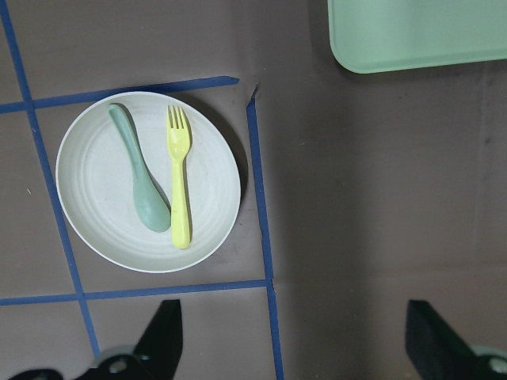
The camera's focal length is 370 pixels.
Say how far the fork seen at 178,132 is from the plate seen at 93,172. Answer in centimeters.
11.1
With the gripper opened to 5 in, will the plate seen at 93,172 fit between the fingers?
Nope.
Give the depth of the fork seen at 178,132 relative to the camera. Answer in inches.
15.3
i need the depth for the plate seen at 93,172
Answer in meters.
0.413
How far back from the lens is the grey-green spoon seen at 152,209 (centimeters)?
41.3
